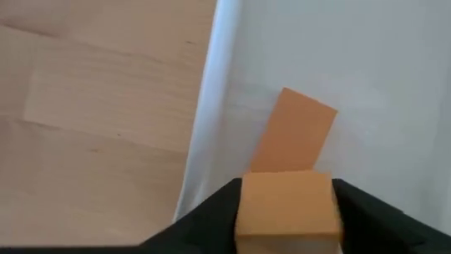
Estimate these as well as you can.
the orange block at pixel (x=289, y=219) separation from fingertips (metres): 0.032
